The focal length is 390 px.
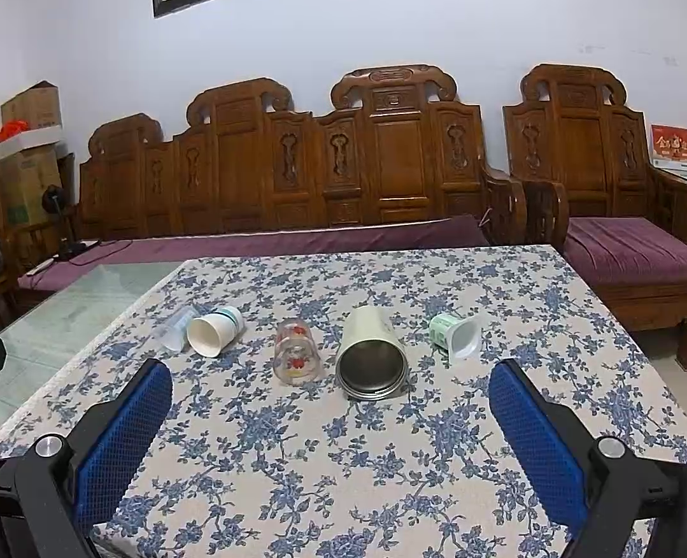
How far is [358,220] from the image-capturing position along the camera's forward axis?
5.282 feet

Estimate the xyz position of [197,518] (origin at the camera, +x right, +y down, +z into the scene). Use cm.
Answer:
(-14.7, 25.1, 33.1)

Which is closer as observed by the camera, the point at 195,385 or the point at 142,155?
the point at 195,385

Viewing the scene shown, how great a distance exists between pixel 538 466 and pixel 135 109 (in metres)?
2.193

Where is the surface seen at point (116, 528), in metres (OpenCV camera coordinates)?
(-0.236, 0.272, 0.304)

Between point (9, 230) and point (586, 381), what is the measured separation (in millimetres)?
2319

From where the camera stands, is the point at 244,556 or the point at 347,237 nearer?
the point at 244,556

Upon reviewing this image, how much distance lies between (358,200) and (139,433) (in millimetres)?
1554

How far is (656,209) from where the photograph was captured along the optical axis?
1258mm

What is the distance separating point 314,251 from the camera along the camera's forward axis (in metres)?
1.358

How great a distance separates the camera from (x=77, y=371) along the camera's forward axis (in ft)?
1.892

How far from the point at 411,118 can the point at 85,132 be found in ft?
5.953

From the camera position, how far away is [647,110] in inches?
49.88

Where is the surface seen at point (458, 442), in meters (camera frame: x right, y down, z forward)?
(0.132, 0.187, 0.408)

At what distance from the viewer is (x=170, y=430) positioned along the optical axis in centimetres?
45.6

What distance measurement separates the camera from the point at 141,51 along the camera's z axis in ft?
5.184

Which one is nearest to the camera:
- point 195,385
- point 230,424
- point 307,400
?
point 230,424

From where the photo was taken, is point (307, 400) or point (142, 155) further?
point (142, 155)

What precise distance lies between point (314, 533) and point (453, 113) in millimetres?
1538

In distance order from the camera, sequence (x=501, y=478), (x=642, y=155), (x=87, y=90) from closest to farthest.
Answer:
(x=501, y=478) < (x=642, y=155) < (x=87, y=90)

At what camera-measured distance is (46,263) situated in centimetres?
150.6

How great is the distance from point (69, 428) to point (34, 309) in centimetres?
62.7

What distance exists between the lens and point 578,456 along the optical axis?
0.070 meters
